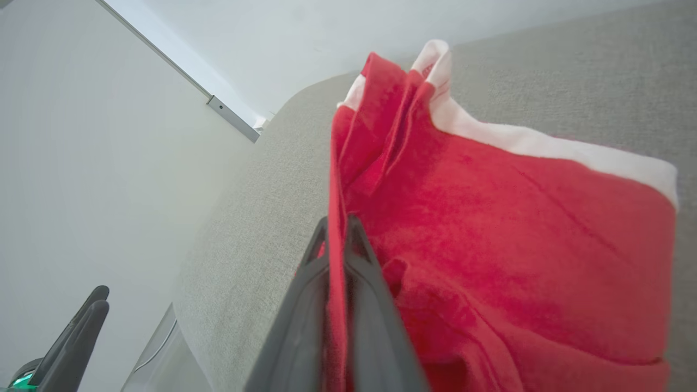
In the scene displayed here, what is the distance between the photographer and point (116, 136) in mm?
688

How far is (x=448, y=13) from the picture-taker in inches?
15.65

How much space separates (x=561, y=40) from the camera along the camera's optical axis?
0.230 metres

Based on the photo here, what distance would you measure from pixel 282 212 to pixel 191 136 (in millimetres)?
632

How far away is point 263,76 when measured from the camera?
74.0 centimetres

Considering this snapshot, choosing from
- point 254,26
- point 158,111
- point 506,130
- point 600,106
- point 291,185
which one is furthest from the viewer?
point 158,111

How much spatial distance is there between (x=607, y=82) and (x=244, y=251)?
42.8cm

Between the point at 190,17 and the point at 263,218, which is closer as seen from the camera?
the point at 263,218

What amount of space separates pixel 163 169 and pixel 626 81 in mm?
951

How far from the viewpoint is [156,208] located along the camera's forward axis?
77.0 centimetres

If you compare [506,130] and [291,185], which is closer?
[506,130]

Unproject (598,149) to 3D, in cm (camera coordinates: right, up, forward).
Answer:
(15.6, 4.2, 15.9)

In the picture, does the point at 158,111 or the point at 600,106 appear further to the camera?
the point at 158,111

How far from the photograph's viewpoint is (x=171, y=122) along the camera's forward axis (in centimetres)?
77.8

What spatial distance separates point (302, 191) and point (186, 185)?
24.81 inches

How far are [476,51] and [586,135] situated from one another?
19.2 centimetres

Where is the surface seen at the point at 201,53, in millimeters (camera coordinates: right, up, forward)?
(-437, 492, 779)

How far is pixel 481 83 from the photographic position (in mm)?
260

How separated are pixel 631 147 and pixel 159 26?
3.499 feet

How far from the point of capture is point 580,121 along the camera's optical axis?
17.4 centimetres

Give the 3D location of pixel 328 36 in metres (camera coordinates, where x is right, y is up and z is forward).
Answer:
(-0.039, 0.368, 0.533)

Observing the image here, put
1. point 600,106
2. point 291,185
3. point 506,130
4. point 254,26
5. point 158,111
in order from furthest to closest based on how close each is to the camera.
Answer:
point 158,111
point 254,26
point 291,185
point 506,130
point 600,106

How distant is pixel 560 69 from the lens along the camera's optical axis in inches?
8.27
